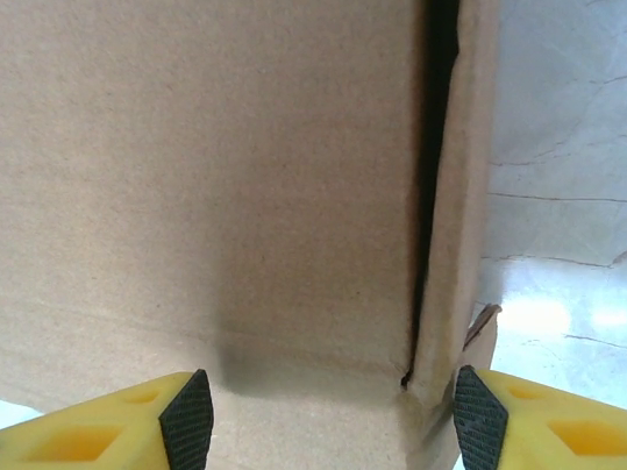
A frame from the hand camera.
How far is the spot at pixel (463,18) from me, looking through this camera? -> Roughly 8.1 centimetres.
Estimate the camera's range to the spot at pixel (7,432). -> Roughly 6.8 centimetres.
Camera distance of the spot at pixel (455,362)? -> Roughly 9.6 centimetres.
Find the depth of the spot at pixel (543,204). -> Roughly 10.6 centimetres.
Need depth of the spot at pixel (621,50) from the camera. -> Roughly 8.9 centimetres.
